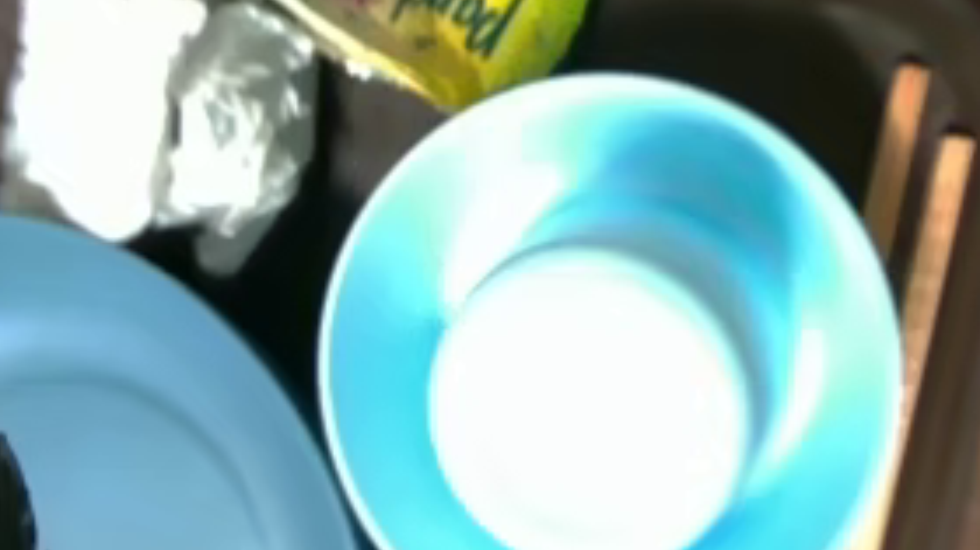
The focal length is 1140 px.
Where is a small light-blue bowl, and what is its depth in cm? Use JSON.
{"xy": [582, 152], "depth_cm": 25.1}
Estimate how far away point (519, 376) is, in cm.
19.6
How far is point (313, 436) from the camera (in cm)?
24.1
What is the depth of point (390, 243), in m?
0.25
